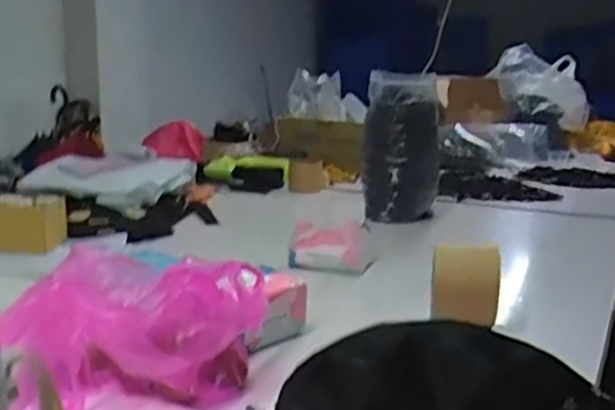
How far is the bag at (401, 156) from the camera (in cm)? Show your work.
Edges: (404, 73), (399, 223)
True span ≈ 29.2 cm
Span in pixels = √((404 - 399)² + (223 - 73)²) = 150 px
Focal length ≈ 700 px
Distance from the camera = focal length · true span / span in pixels = 700 · 29.2 / 150 = 136.3 cm
